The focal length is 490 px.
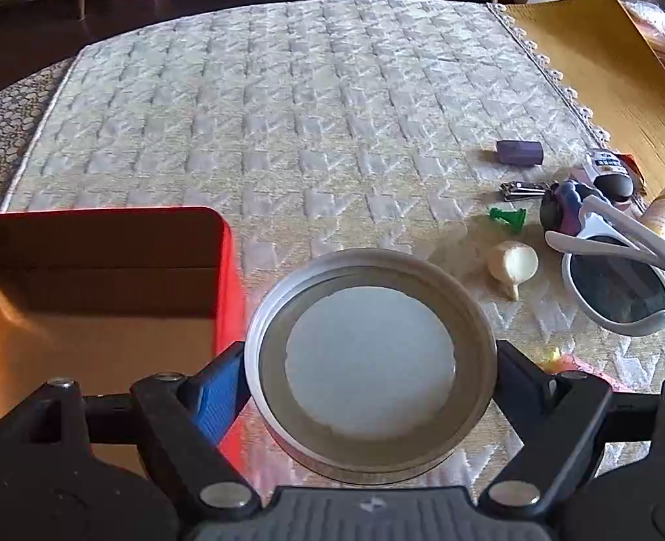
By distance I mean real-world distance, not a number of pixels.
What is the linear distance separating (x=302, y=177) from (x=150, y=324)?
15.2 cm

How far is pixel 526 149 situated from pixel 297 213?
186mm

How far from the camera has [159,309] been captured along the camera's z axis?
277 millimetres

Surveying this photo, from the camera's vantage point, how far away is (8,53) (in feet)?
4.583

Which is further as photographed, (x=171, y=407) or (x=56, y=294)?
(x=56, y=294)

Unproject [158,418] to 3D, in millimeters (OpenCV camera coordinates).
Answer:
(-33, 28, 86)

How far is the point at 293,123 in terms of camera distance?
390mm

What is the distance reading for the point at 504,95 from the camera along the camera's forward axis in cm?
43.4

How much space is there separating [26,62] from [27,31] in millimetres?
287

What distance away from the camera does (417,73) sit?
17.60 inches

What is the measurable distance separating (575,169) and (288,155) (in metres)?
0.236

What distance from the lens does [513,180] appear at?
1.122ft

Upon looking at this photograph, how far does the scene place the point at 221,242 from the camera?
10.13 inches

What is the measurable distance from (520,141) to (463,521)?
36.0cm

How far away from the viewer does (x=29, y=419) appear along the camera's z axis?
3.13 inches

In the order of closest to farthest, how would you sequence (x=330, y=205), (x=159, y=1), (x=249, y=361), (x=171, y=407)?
(x=171, y=407) < (x=249, y=361) < (x=330, y=205) < (x=159, y=1)

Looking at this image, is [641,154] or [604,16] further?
[604,16]

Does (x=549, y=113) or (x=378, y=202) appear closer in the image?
(x=378, y=202)

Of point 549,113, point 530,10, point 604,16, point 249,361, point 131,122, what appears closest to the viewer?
point 249,361

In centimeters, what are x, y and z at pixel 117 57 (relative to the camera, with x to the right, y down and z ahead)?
(-23.3, -21.9, 45.2)

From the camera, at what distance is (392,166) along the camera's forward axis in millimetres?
361

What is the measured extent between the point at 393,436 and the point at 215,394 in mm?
48

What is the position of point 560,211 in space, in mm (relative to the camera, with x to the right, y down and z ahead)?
(146, -36, 290)
